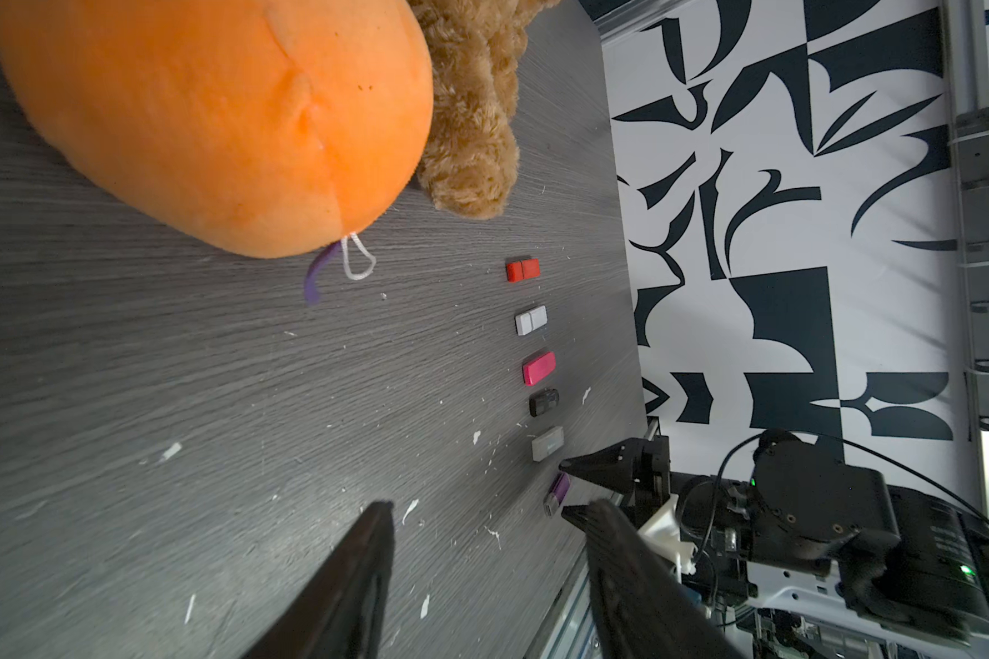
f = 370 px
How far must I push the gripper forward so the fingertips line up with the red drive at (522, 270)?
27.8 cm
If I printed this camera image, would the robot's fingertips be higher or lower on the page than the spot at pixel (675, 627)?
higher
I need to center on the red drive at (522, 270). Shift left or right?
right
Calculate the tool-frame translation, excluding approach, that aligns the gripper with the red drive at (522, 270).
3.8 cm to the right, then 4.0 cm down
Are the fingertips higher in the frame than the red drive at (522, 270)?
no
